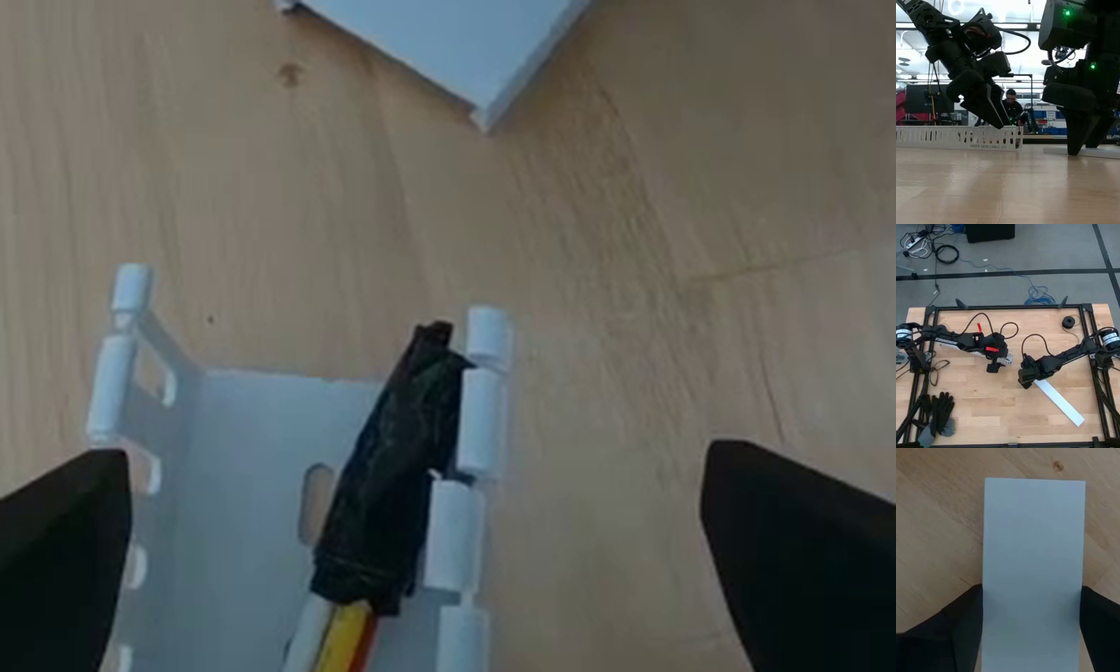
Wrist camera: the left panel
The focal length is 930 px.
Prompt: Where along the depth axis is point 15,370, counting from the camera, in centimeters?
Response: 16.0 cm

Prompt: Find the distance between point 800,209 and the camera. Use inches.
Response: 6.9 in

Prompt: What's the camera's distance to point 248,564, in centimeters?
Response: 15.1 cm

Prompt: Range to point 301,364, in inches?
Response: 6.4 in

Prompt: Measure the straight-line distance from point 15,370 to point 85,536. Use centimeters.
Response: 8.8 cm

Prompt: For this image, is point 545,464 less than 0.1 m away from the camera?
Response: no

